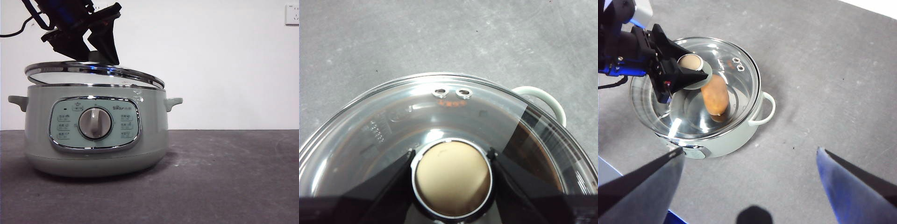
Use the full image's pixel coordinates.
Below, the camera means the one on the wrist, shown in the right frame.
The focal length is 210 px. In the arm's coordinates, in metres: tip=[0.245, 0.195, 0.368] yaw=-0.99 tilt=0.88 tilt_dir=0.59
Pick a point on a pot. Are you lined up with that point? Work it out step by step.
Pot: pixel (733, 140)
Going straight down, the gripper lands at: (750, 205)
Offset right in the image ≈ -0.035 m
Offset up in the image ≈ 0.105 m
Image right, in the arm's axes = (cos(yaw), sin(yaw)) = (cos(-0.99), sin(-0.99)) = (0.549, -0.836)
Image up, in the arm's axes = (-sin(yaw), cos(yaw)) = (0.836, 0.549)
Move = offset right × image right + offset up × image up = -0.035 × (0.549, -0.836) + 0.105 × (0.836, 0.549) = (0.069, 0.087) m
Goal = tip + move = (0.245, 0.195) + (0.069, 0.087) = (0.314, 0.282) m
Distance to move = √(0.069² + 0.087²) = 0.111 m
Lined up (within 0.02 m)? 0.111 ≥ 0.02, so no
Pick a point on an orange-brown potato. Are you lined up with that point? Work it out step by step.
Orange-brown potato: pixel (714, 96)
Going straight down, the gripper lands at: (750, 205)
Offset right in the image ≈ -0.076 m
Offset up in the image ≈ 0.194 m
Image right, in the arm's axes = (cos(yaw), sin(yaw)) = (cos(-0.99), sin(-0.99)) = (0.549, -0.836)
Image up, in the arm's axes = (-sin(yaw), cos(yaw)) = (0.836, 0.549)
Move = offset right × image right + offset up × image up = -0.076 × (0.549, -0.836) + 0.194 × (0.836, 0.549) = (0.120, 0.170) m
Goal = tip + move = (0.245, 0.195) + (0.120, 0.170) = (0.365, 0.365) m
Distance to move = √(0.120² + 0.170²) = 0.208 m
Lined up (within 0.02 m)? 0.208 ≥ 0.02, so no
